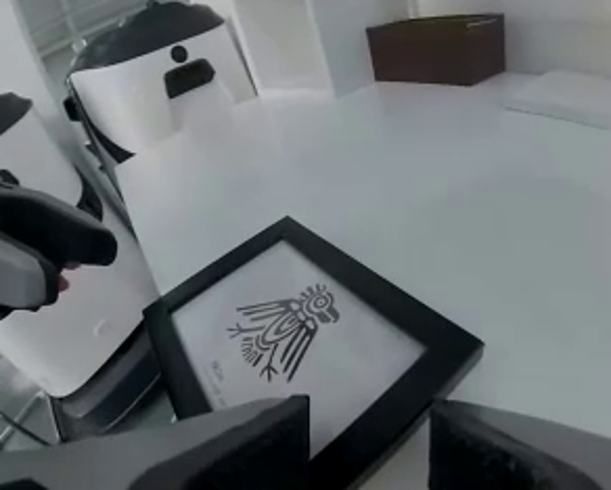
> Let me know the depth of the brown box at (x=436, y=47). I need it in meters.
0.396 m
> Which is the more distant of pixel (x=455, y=13) and pixel (x=250, y=248)?
pixel (x=455, y=13)
> Of the two, pixel (x=572, y=26) and pixel (x=312, y=382), which one is farther back?
pixel (x=572, y=26)
> Which sits in front relative to the camera, pixel (x=170, y=438) or pixel (x=293, y=53)?
pixel (x=170, y=438)
> What is the distance between the camera and pixel (x=250, y=130) (meters)?
0.512 m
> So how far is the brown box at (x=436, y=47) from pixel (x=572, y=26) (meters)?
0.211 m
